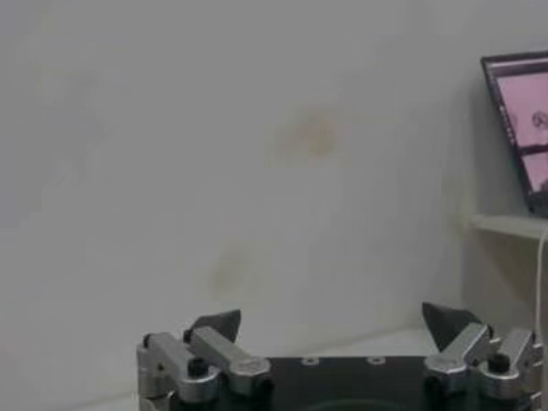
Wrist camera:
does the spot at (265, 292) exceed 13 inches in distance from the camera
Answer: Yes.
how far is it the spot at (174, 115) to the spot at (301, 120)
Use inches. Leave out the unit.
Answer: 7.1
Does the spot at (301, 120) sit beyond the 60 inches mark from the camera?
Answer: No.
